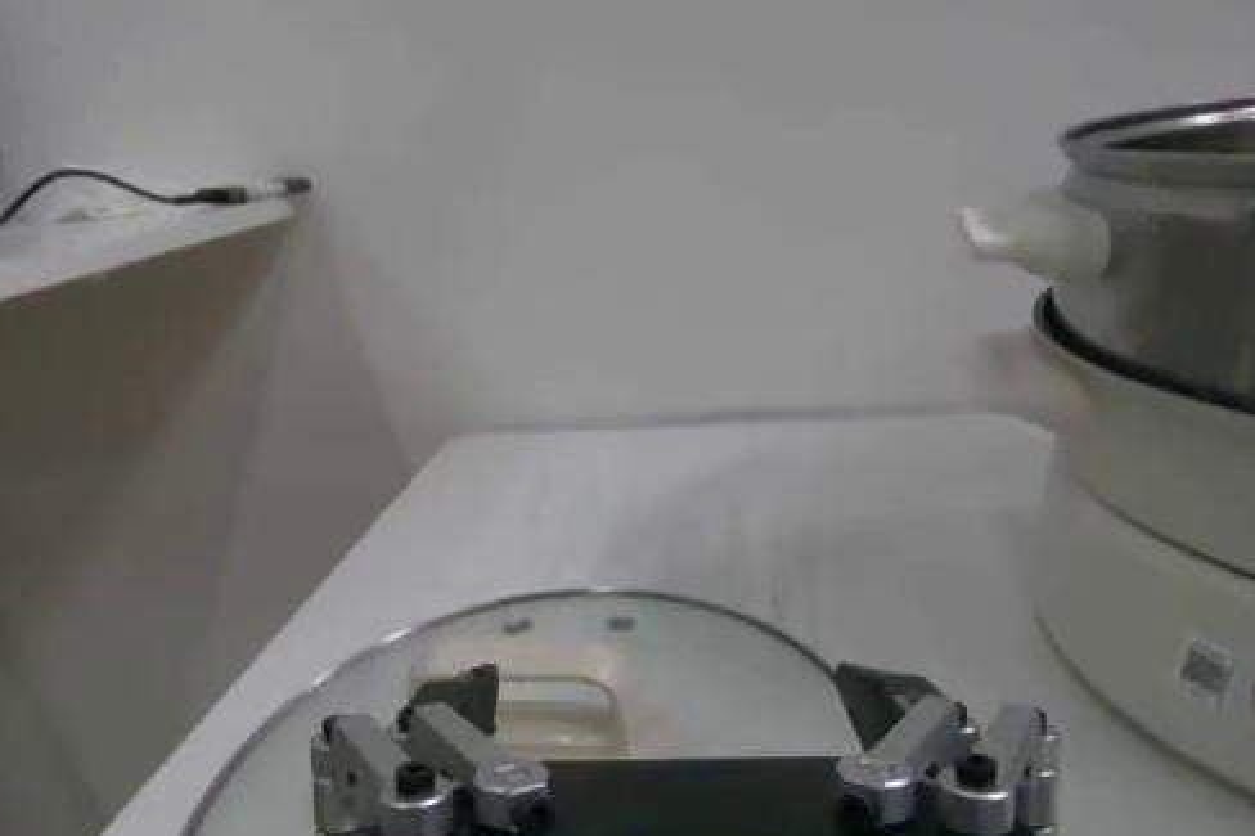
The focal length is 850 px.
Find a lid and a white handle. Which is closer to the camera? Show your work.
Lid: at (664, 688), depth ~ 39.0 cm
White handle: at (1042, 235), depth ~ 30.1 cm
Comparison: 30.1 < 39.0
Closer to the camera: white handle
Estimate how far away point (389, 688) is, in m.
0.41
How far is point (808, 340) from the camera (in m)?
0.67
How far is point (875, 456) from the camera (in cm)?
60.2
